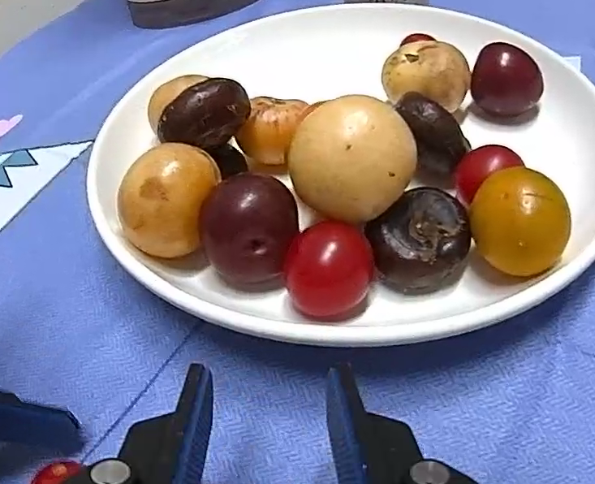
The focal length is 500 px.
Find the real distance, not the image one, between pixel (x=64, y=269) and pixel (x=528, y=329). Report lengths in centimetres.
The distance is about 21.3 centimetres.
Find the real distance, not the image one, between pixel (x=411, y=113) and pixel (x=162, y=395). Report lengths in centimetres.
The distance is about 15.0 centimetres.
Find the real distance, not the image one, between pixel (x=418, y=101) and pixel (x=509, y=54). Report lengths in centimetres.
The distance is about 7.4 centimetres.
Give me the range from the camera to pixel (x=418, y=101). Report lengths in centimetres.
That's 20.2 centimetres.
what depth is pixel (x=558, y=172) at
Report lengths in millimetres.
Pixel (x=558, y=172) sits about 215 millimetres away.
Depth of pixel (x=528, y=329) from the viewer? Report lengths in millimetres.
Maybe 172 millimetres.
